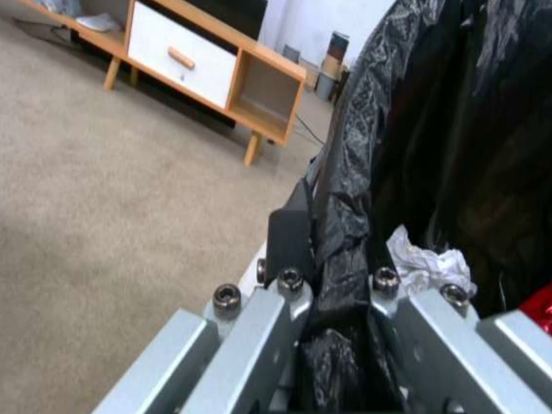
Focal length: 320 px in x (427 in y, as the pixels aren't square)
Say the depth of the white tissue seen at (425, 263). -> Roughly 20.2 centimeters
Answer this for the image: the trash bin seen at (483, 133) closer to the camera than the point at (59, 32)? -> Yes
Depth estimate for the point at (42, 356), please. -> Roughly 57.3 centimeters
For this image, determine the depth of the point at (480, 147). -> Roughly 18.3 centimeters
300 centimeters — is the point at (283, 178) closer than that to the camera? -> Yes
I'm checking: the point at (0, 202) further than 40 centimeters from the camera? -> Yes
